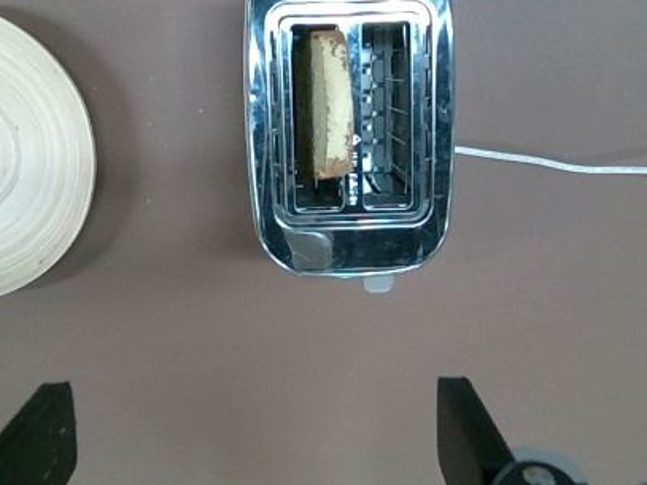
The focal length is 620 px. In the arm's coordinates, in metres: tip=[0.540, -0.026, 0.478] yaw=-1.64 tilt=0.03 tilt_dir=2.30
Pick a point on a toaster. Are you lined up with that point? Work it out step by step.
Toaster: at (348, 21)
Spot straight below the gripper: (288, 189)
Gap right in the picture ≈ 0.047 m
Gap up in the picture ≈ 0.123 m
Picture right, in the arm's axes = (cos(yaw), sin(yaw)) = (cos(-1.64), sin(-1.64)) = (-0.069, -0.998)
Picture up, in the arm's axes = (-sin(yaw), cos(yaw)) = (0.998, -0.069)
Move = gap right × picture right + gap up × picture up = 0.047 × (-0.069, -0.998) + 0.123 × (0.998, -0.069) = (0.120, -0.055) m
New position = tip + move = (0.540, -0.026) + (0.120, -0.055) = (0.660, -0.081) m
Length of the move = √(0.120² + (-0.055)²) = 0.132 m
Lined up (within 0.02 m)? 0.132 ≥ 0.02, so no
